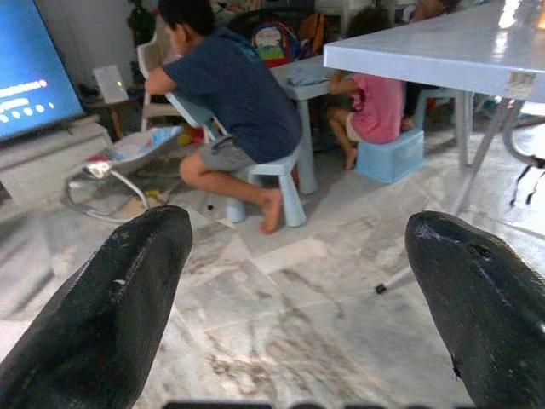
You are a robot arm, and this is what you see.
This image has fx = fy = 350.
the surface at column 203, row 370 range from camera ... 37.4 in.
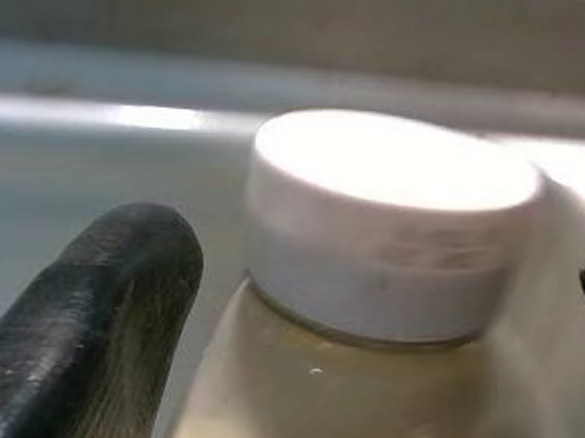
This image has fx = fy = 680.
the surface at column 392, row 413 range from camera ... 3.6 in.
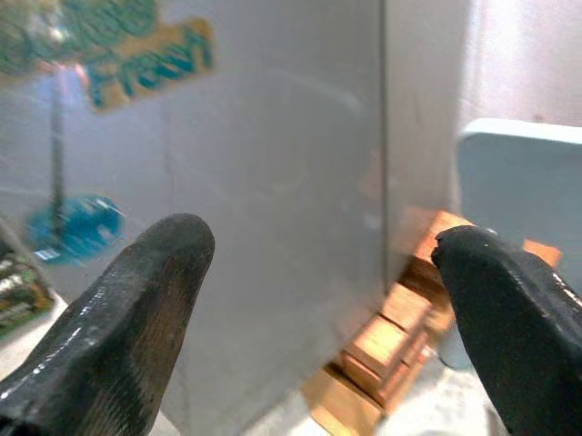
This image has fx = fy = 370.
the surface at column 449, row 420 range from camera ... 30.5 in.
